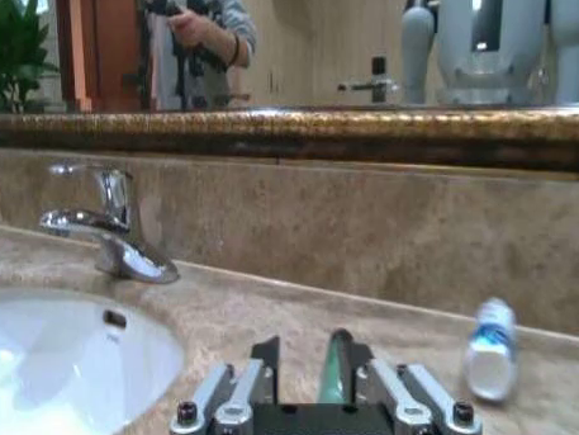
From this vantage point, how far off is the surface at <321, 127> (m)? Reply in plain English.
Around 0.517m.
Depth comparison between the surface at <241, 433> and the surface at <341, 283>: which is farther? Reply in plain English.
The surface at <341, 283> is farther.
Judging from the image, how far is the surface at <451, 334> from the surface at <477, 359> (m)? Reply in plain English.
Approximately 0.118m.
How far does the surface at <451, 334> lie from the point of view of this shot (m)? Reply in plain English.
That's 0.436m.
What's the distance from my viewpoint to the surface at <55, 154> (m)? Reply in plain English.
About 0.769m.
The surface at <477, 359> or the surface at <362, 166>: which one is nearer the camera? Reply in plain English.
The surface at <477, 359> is closest.
